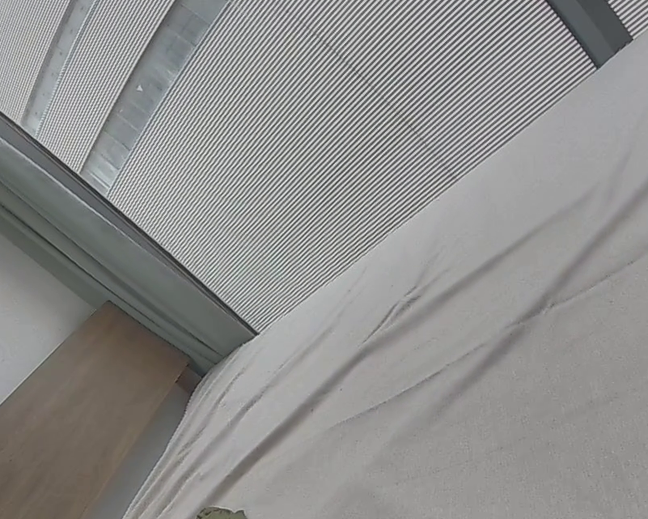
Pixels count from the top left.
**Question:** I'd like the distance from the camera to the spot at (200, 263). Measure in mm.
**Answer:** 1471 millimeters

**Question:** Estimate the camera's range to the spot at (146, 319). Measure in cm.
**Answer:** 142.1 centimeters

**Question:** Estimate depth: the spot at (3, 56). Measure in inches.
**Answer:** 49.4 inches

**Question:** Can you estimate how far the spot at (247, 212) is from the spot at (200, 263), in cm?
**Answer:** 26.9 centimeters

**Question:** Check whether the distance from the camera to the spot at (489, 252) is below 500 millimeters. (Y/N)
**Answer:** N

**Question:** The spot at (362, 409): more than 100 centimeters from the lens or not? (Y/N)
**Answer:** N

